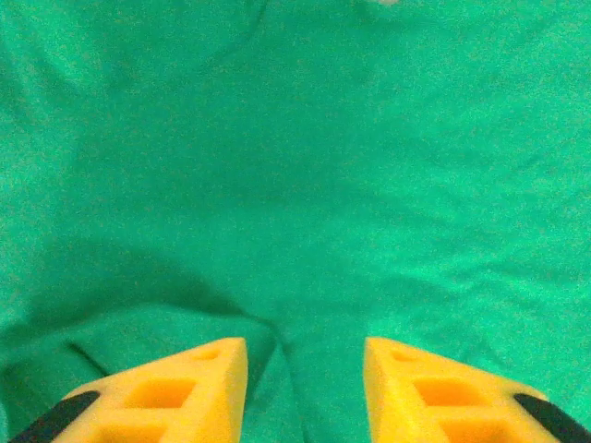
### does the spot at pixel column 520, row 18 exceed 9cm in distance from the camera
yes

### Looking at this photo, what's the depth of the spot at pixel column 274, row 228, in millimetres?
136mm

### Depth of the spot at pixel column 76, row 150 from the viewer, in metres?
0.127m

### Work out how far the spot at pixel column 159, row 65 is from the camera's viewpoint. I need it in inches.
5.0in

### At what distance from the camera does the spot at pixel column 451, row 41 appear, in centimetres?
13.8cm

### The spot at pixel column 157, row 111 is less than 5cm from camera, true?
no

